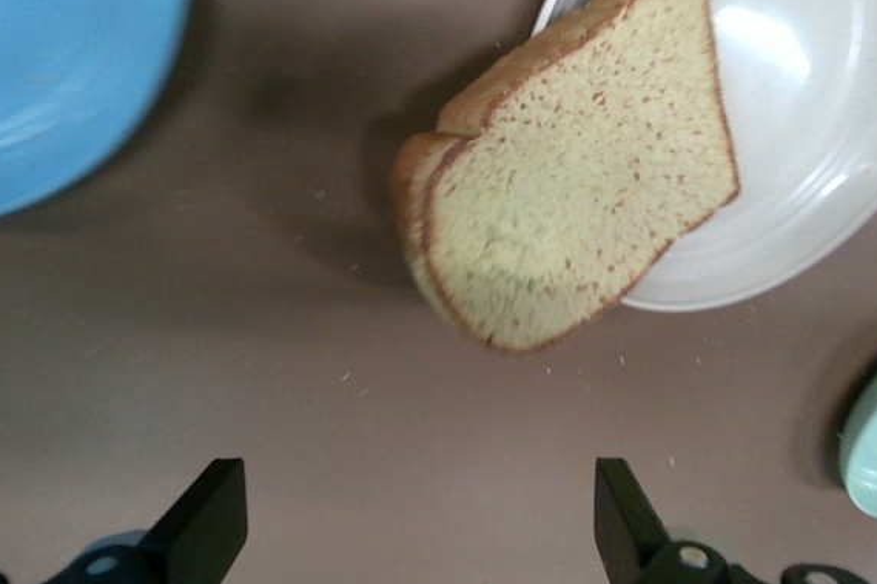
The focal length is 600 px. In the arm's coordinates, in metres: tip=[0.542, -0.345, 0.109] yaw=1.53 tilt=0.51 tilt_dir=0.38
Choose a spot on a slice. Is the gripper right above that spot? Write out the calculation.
Slice: pixel (578, 210)
Spot straight below the gripper: (374, 257)
Error right in the picture ≈ 0.074 m
Error up in the picture ≈ 0.034 m
Picture right, in the arm's axes = (cos(yaw), sin(yaw)) = (cos(1.53), sin(1.53)) = (0.041, 0.999)
Picture up, in the arm's axes = (-sin(yaw), cos(yaw)) = (-0.999, 0.041)
Move = error right * picture right + error up * picture up = 0.074 * (0.041, 0.999) + 0.034 * (-0.999, 0.041) = (-0.031, 0.075) m
Target = tip + move = (0.542, -0.345) + (-0.031, 0.075) = (0.511, -0.270) m
Distance to move = sqrt((-0.031)^2 + 0.075^2) = 0.081 m
Lined up (within 0.02 m)? 0.081 >= 0.02, so no
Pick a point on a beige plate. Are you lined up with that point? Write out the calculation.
Beige plate: pixel (840, 71)
Spot straight below the gripper: (374, 257)
Error right in the picture ≈ 0.206 m
Error up in the picture ≈ 0.065 m
Picture right, in the arm's axes = (cos(yaw), sin(yaw)) = (cos(1.53), sin(1.53)) = (0.041, 0.999)
Picture up, in the arm's axes = (-sin(yaw), cos(yaw)) = (-0.999, 0.041)
Move = error right * picture right + error up * picture up = 0.206 * (0.041, 0.999) + 0.065 * (-0.999, 0.041) = (-0.056, 0.208) m
Target = tip + move = (0.542, -0.345) + (-0.056, 0.208) = (0.486, -0.137) m
Distance to move = sqrt((-0.056)^2 + 0.208^2) = 0.215 m
Lined up (within 0.02 m)? 0.215 >= 0.02, so no
